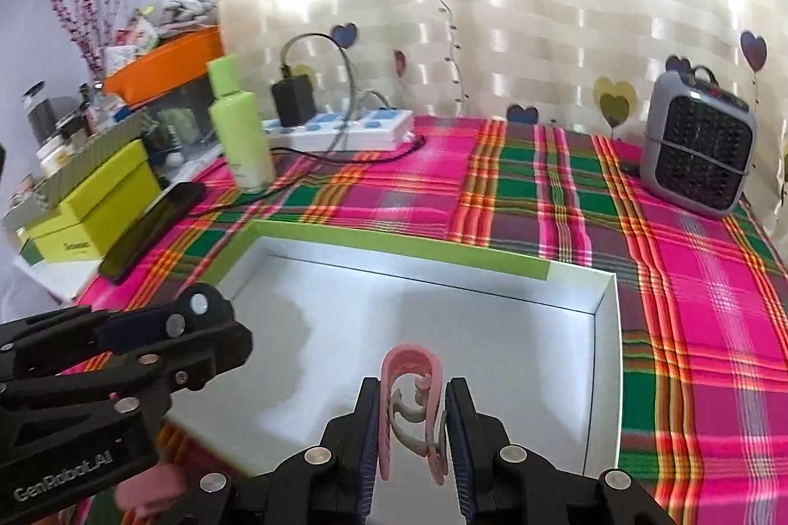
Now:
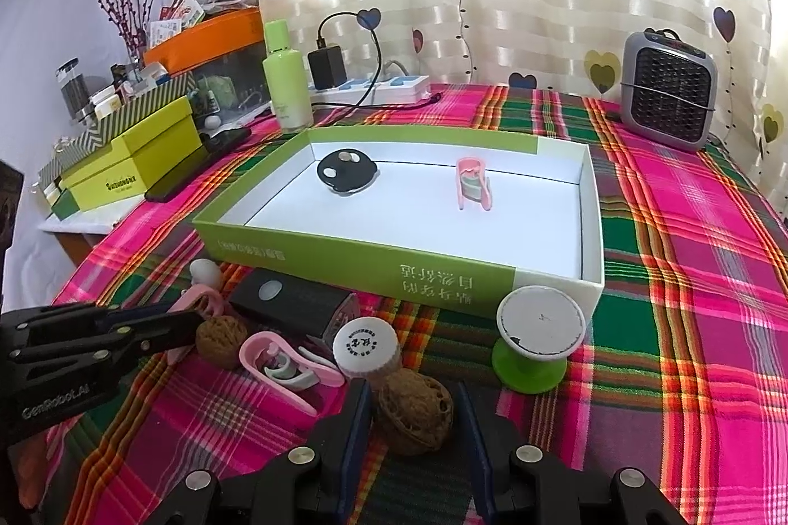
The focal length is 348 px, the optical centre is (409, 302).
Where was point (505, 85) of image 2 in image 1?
[501, 120]
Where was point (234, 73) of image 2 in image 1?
[194, 105]
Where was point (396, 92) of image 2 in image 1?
[372, 136]
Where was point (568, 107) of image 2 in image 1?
[576, 155]
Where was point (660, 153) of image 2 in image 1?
[685, 227]
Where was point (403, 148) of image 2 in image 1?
[372, 257]
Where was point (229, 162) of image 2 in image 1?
[181, 236]
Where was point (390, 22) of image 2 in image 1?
[368, 40]
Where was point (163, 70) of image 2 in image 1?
[121, 102]
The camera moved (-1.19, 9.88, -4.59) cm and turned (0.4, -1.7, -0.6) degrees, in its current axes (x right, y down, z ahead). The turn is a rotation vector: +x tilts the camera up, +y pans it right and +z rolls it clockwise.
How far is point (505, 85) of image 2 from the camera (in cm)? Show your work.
Match in image 1: (501, 120)
Lens distortion: too large to triangulate
Estimated depth ≈ 45.7 cm
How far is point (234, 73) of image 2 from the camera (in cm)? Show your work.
Match in image 1: (194, 105)
Lens distortion: too large to triangulate
Estimated depth ≈ 47.6 cm
